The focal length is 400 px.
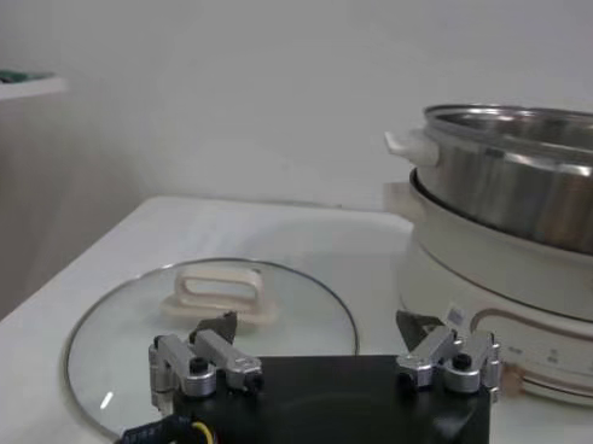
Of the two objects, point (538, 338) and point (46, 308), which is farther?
point (46, 308)

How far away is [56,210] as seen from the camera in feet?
2.63

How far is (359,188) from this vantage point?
73.6 cm

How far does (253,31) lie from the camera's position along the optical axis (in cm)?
64.6

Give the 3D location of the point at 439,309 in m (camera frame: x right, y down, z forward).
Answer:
(0.138, 0.084, 0.381)

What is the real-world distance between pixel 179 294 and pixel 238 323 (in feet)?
0.23

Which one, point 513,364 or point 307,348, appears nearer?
point 513,364

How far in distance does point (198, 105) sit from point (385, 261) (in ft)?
1.38

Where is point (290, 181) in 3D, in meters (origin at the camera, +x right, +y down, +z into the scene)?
(-0.011, -0.075, 0.741)

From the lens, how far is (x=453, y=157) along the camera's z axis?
337mm

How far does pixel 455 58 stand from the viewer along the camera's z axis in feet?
2.10

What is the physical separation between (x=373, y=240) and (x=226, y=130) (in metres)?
0.33

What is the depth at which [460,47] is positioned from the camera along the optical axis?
2.073 ft

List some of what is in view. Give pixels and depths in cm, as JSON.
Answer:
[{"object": "steamer", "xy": [559, 194], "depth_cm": 27.5}]

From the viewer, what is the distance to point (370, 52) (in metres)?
0.65

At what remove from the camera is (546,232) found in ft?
0.94

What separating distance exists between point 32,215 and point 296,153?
22.06 inches

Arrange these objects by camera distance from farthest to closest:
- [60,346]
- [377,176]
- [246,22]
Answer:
1. [377,176]
2. [246,22]
3. [60,346]
